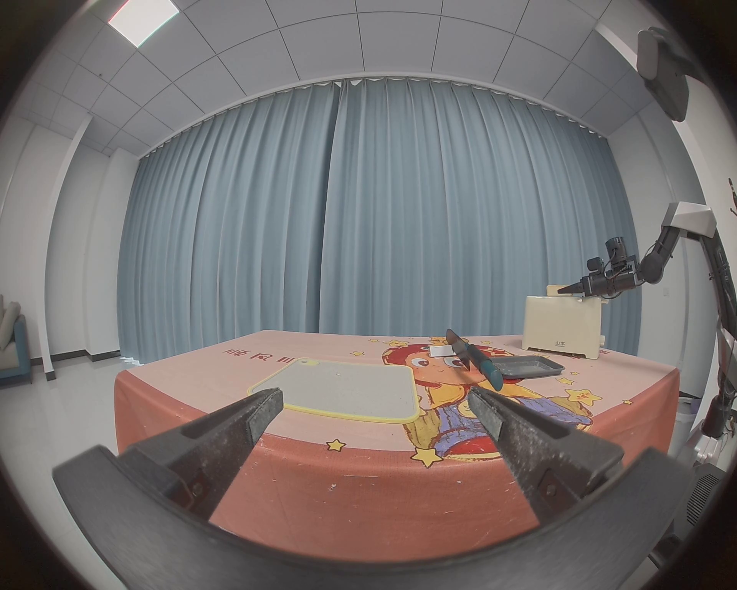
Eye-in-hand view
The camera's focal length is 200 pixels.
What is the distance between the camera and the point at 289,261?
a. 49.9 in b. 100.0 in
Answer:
a
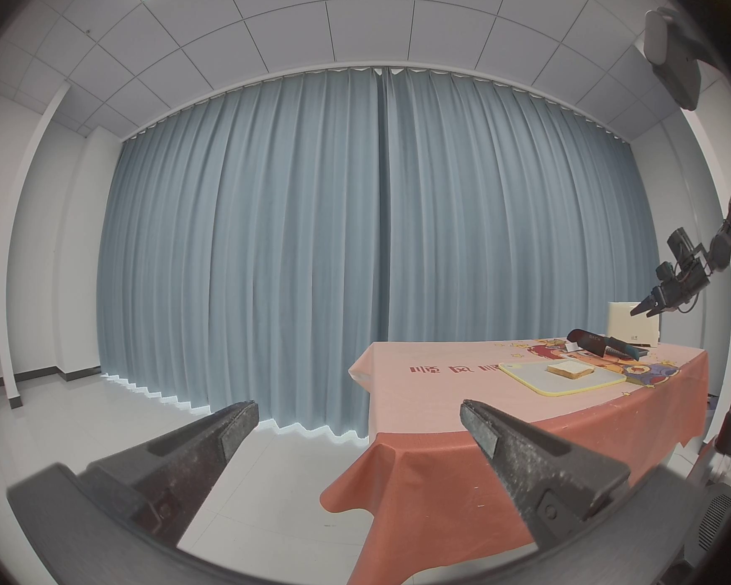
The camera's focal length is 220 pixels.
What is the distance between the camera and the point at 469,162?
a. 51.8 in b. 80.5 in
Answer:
a
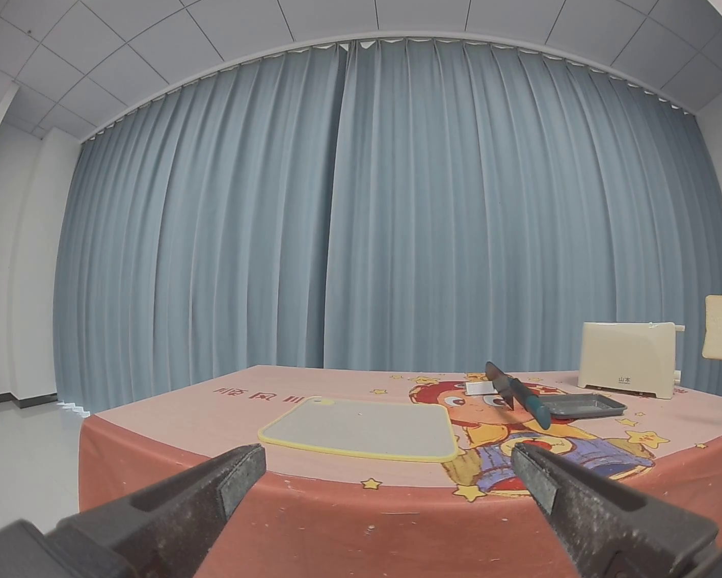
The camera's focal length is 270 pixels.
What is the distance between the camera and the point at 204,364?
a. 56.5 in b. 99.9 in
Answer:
a
